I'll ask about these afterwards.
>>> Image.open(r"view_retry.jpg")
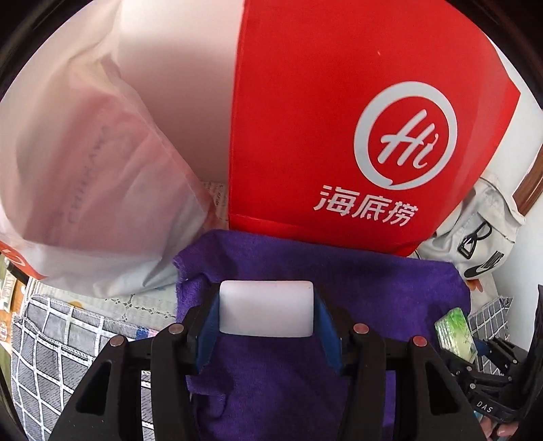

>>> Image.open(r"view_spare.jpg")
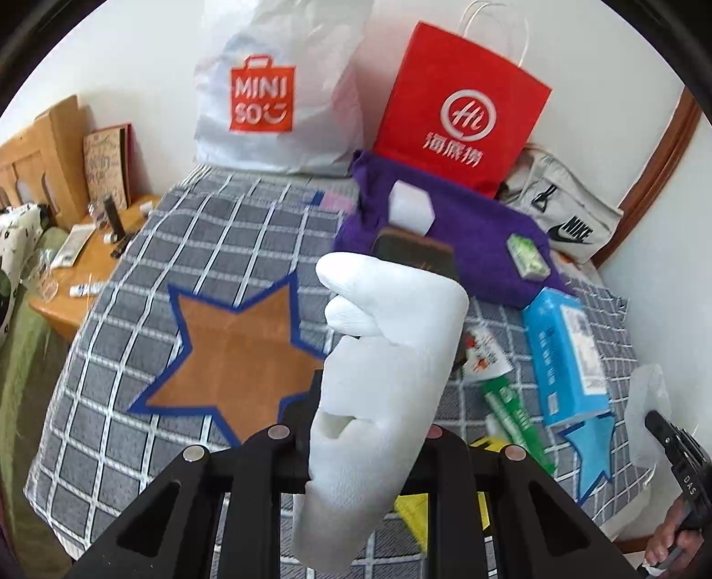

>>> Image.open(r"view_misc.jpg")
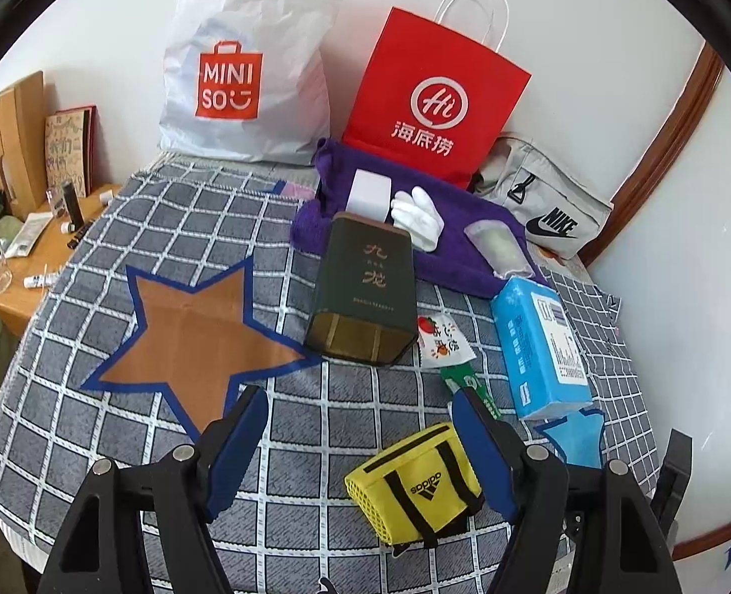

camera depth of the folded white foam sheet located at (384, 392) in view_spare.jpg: 67 millimeters
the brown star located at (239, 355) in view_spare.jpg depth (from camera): 207 millimeters
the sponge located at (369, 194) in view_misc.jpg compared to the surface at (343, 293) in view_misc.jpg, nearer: the surface at (343, 293) in view_misc.jpg
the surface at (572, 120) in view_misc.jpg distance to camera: 471 millimeters
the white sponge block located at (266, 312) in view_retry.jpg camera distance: 103 millimeters
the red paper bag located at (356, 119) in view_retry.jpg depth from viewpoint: 97 millimeters
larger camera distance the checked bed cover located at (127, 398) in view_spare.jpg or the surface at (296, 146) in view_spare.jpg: the surface at (296, 146) in view_spare.jpg
